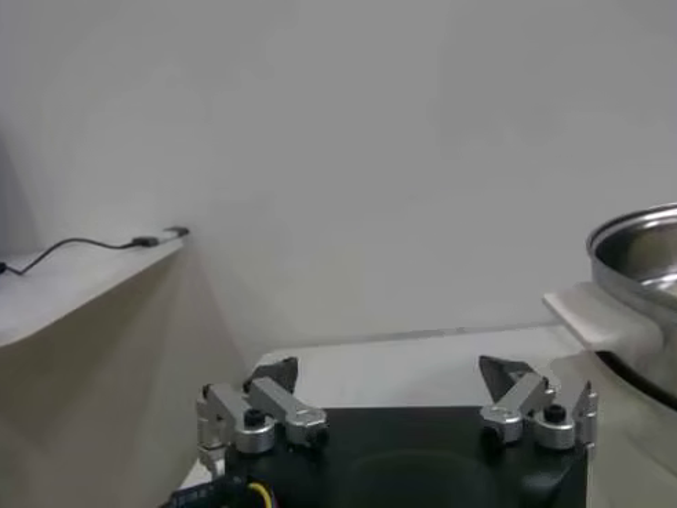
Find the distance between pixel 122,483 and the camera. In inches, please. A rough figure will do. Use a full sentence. Along the camera's viewing axis, pixel 122,483 is 35 in out.
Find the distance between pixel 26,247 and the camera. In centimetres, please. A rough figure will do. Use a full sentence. Pixel 26,247 appears at a camera distance of 81 cm.
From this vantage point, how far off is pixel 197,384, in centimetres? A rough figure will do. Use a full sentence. From the lens, pixel 197,384 is about 81 cm away.
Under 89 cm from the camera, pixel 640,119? Yes
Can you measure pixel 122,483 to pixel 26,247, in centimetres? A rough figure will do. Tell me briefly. Straight-line distance, pixel 122,483 to pixel 26,247: 48 cm.
